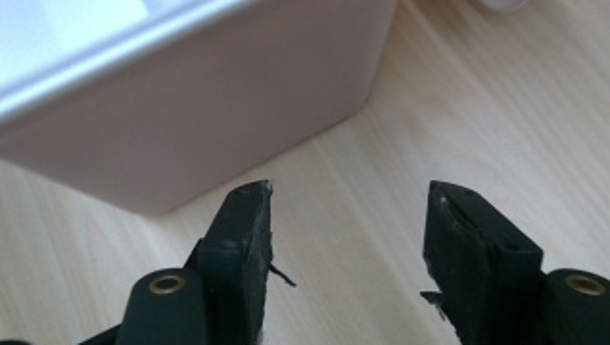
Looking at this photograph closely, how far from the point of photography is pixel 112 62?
98 mm

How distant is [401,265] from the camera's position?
208 millimetres

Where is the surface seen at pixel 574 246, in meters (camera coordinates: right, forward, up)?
(0.138, 0.209, -0.038)

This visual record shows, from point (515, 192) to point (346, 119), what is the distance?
0.098 meters

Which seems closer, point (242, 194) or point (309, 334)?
point (242, 194)

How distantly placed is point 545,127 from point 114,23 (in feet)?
0.818

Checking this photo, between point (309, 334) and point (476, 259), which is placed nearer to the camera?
point (476, 259)

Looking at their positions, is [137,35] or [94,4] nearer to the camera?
[137,35]

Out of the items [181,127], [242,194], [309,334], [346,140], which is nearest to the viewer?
[242,194]

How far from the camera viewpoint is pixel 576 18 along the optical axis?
0.813 feet

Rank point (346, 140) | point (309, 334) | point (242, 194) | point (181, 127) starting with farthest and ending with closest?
point (346, 140), point (309, 334), point (181, 127), point (242, 194)

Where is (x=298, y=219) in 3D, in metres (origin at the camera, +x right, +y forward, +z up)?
(-0.003, 0.216, -0.025)

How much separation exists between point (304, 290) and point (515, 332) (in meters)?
0.142

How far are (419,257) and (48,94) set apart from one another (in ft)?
0.568

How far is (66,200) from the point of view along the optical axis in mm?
223

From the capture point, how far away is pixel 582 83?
23.5 cm

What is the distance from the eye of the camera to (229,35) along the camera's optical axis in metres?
0.112

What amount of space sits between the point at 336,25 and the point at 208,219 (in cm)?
12.3

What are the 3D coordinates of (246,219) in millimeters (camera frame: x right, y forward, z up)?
(-12, 84, -10)

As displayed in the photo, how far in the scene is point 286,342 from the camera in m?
0.200

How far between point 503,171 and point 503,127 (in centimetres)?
2.6

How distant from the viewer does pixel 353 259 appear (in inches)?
8.26

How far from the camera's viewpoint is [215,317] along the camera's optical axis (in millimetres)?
74
